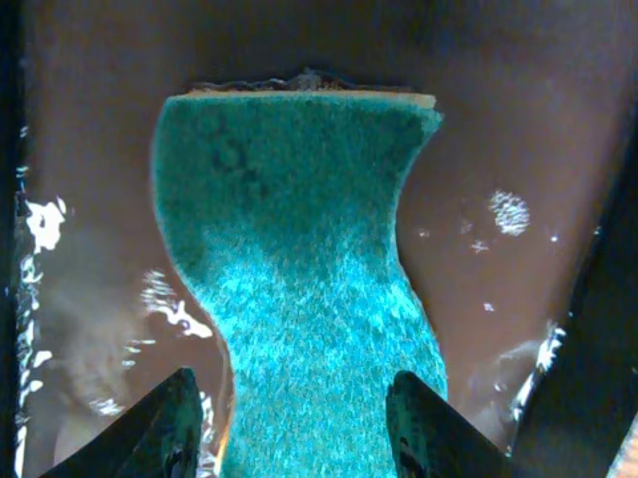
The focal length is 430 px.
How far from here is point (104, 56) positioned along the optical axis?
116 mm

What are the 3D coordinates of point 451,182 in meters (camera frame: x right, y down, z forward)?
(0.041, -0.017, 0.136)

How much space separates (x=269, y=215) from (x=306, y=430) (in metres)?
0.072

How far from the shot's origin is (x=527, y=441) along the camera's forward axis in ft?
0.513

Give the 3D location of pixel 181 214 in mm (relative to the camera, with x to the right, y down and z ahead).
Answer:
(-42, -7, 128)

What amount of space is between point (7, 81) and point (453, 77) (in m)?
0.122

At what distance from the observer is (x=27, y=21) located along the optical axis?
109 mm

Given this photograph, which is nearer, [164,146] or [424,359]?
[164,146]

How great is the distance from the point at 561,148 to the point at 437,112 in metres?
0.041

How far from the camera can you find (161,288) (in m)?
0.136

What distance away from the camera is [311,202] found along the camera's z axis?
0.127 metres

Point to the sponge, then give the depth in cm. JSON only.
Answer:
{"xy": [305, 227], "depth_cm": 12.9}

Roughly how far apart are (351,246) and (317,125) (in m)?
0.037

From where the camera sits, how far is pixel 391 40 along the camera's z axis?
12.3cm

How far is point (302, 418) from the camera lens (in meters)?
0.140

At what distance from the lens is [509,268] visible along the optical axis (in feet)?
0.476
